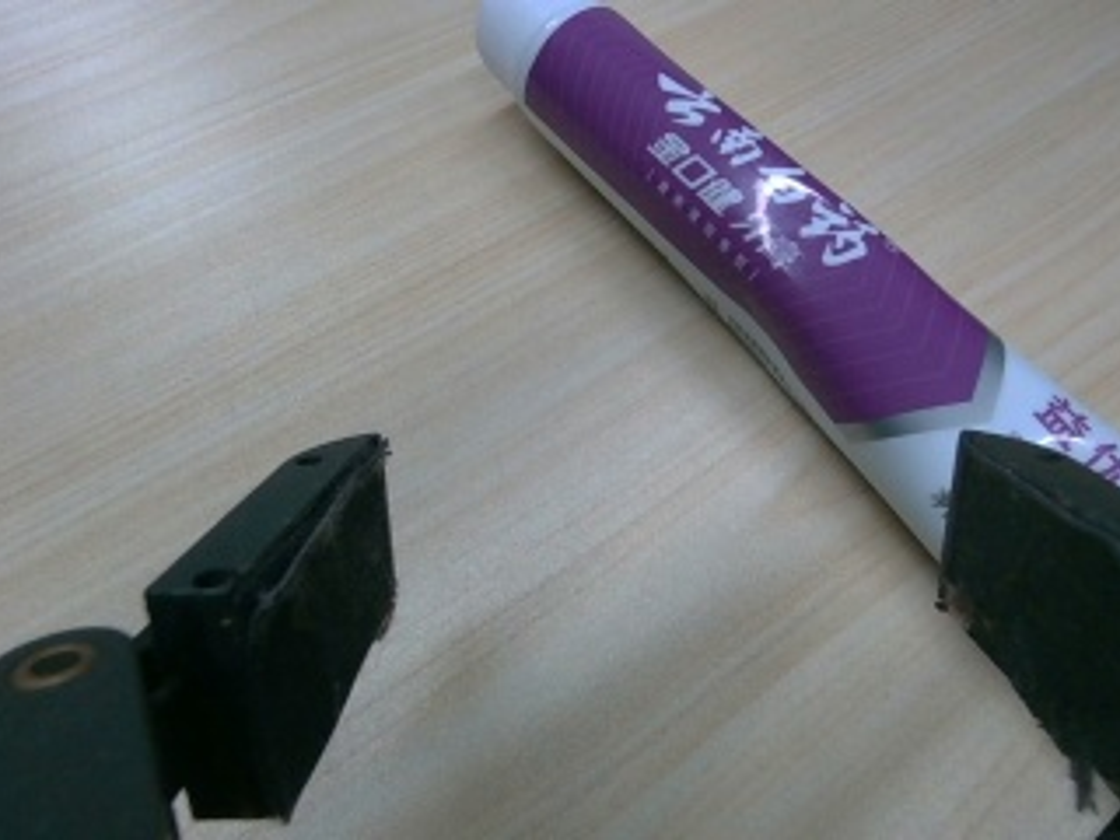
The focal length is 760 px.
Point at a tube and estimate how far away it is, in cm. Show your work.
Pixel: (775, 225)
Opposite edges: (819, 428), (936, 285)
Size in pixels = √((936 − 819)² + (428 − 285)²) = 185 px
Actual size ≈ 3.2 cm
Depth = focal length × actual size ÷ size in pixels = 760 × 3.2 ÷ 185 = 13.1 cm
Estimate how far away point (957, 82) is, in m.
0.202
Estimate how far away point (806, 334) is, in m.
0.133
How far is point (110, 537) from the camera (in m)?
0.131
